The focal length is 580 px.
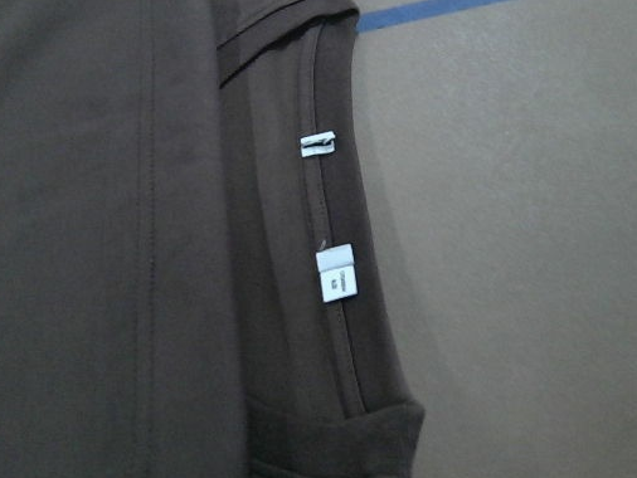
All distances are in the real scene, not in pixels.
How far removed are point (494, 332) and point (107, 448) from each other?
0.439 ft

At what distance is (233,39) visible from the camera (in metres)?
0.259

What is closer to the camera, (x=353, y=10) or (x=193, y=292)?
(x=193, y=292)

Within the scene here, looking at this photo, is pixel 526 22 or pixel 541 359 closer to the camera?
pixel 541 359

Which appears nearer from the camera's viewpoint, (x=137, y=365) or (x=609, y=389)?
(x=609, y=389)

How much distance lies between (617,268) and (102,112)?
0.216 m

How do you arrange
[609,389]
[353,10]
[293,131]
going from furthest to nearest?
[353,10]
[293,131]
[609,389]

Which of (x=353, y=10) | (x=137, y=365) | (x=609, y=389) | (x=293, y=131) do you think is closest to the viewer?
(x=609, y=389)

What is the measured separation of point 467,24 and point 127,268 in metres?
0.170

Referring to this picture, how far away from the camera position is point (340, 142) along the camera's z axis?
0.748 feet

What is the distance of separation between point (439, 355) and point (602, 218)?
7.4 centimetres

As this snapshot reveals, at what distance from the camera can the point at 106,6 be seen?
28.1 cm

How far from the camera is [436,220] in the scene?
21.0 centimetres

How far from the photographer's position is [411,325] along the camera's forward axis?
0.196m

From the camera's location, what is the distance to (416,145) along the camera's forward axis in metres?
0.225

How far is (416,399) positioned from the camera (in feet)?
0.611

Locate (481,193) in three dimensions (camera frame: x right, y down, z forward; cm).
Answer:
(5.9, -1.7, 21.2)

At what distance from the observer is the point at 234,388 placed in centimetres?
18.9

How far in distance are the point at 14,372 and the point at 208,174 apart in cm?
10.4

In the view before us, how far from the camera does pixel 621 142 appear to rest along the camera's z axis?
0.211m

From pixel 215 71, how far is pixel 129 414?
0.142m

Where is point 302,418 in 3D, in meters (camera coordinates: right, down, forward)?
(-0.005, 0.058, 0.189)

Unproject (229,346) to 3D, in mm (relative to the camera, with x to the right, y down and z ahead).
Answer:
(-30, 36, 196)
